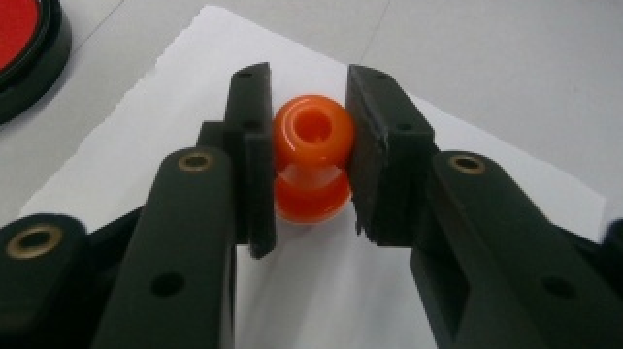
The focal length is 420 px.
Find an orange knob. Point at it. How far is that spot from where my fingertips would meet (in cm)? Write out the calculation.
Where the fingertips would meet: at (298, 123), depth: about 10.8 cm
Orange knob: at (311, 121), depth: about 10.0 cm
Forward = object depth - fingertip depth = 10.0 - 10.8 = -0.8 cm
Right of the fingertips: about 0.3 cm
Down from the fingertips: about 0.0 cm
Straight-line distance = sqrt(forward^2 + right^2 + down^2) = sqrt((-0.8)^2 + 0.3^2 + 0.0^2) = 0.9 cm
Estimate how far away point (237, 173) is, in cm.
7.8
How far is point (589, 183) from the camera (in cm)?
13.3
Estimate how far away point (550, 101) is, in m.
0.148
